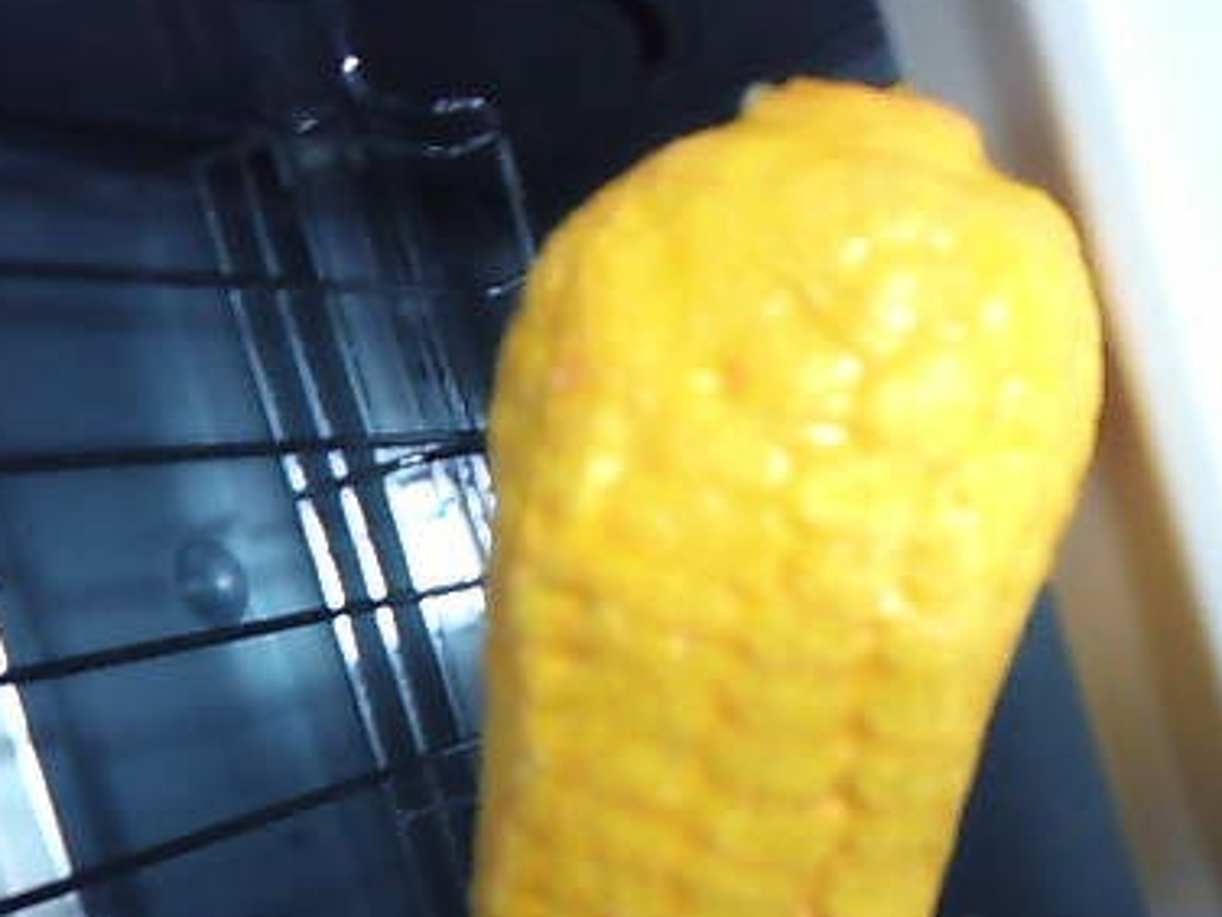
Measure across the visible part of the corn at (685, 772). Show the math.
True size ≈ 3.1 cm
Edges: (481, 762), (968, 786)
Size in the image = √((968 - 481)² + (786 - 762)²) = 488 px
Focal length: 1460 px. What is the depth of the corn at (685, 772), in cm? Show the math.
Distance = focal length × true size / size in the image = 1460 × 3.1 / 488 = 9.3 cm
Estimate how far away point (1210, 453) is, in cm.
10.4
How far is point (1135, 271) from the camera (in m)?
0.10
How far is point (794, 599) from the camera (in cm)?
8.4
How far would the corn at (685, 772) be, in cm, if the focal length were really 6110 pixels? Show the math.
Distance = focal length × true size / size in the image = 6110 × 3.1 / 488 = 38.8 cm
